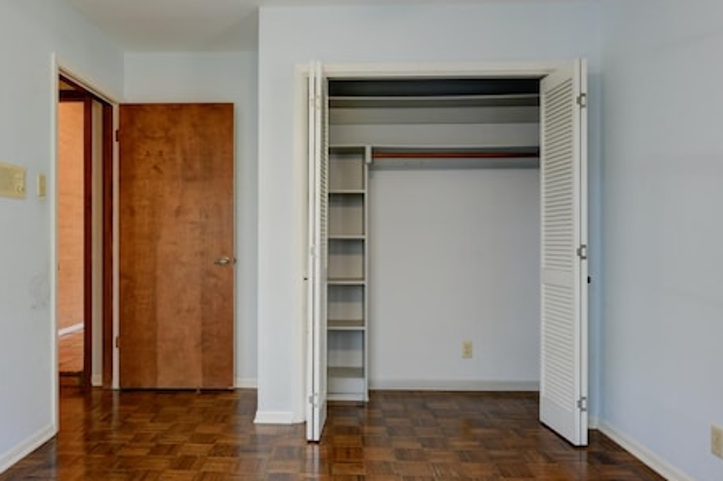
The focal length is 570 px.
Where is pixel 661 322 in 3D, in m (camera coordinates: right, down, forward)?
(1.39, 0.38, 2.77)

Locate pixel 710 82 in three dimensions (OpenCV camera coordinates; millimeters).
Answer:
(1416, -644, 2433)

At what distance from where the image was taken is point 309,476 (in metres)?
2.57

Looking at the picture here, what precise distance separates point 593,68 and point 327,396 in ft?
8.69

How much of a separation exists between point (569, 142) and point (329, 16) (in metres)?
1.56

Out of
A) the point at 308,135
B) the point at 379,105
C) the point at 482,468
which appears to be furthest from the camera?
the point at 379,105

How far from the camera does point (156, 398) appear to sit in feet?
12.6

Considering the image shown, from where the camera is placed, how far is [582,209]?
3.07 metres

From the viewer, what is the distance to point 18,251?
105 inches

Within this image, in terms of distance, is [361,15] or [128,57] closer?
[361,15]

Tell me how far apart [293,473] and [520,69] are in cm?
252

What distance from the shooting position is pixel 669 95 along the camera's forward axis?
2712mm

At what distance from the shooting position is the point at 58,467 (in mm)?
2604

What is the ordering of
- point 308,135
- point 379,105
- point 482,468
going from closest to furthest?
1. point 482,468
2. point 308,135
3. point 379,105

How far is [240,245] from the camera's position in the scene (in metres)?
4.18

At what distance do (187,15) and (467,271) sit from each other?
2530 mm

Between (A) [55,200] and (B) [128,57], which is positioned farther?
(B) [128,57]

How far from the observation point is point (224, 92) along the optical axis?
420cm

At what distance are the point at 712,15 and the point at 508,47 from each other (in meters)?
1.18

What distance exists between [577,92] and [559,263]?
92 centimetres

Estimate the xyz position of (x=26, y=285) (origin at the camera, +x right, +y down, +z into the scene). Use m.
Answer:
(-1.70, 0.23, 2.75)

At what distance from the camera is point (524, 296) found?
4.13 m

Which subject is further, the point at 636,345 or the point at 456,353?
the point at 456,353
